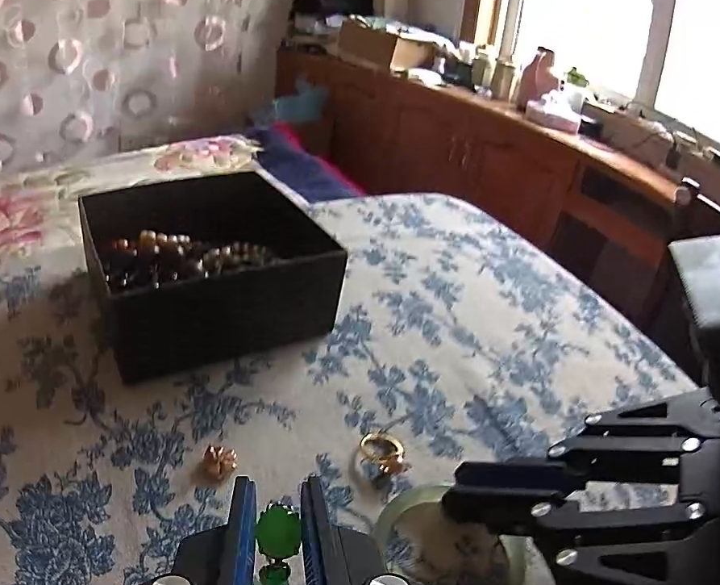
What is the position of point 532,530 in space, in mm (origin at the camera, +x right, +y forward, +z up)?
(71, 171, -89)

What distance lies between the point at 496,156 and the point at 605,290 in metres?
0.64

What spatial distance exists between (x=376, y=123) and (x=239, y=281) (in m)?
1.71

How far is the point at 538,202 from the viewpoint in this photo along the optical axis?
1385mm

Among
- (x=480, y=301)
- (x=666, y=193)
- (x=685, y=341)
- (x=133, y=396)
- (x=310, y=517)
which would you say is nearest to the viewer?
(x=310, y=517)

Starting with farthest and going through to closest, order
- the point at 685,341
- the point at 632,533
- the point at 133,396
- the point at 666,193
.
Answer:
the point at 666,193 > the point at 685,341 > the point at 133,396 > the point at 632,533

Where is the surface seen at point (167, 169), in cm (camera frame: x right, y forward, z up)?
(-49.9, 123.1, 34.4)

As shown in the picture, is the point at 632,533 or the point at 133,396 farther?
the point at 133,396

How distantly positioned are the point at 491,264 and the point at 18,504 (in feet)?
1.26

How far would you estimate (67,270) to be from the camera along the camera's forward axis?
0.30 metres

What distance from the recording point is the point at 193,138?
2084mm

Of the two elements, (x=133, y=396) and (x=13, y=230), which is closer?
(x=133, y=396)

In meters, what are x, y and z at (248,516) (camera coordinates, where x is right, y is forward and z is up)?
(-0.023, 0.097, -0.048)

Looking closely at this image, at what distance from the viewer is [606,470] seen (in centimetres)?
19.1

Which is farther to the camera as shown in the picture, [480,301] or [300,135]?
[300,135]

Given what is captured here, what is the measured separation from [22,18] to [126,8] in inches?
16.71

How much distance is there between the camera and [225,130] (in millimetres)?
2157

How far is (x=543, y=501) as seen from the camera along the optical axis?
0.18 m

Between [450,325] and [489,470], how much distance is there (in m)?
0.14

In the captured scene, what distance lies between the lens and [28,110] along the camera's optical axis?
5.147 feet

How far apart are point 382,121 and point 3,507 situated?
1807 millimetres

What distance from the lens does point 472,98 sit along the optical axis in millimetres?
1543

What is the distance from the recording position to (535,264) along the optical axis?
0.44 meters
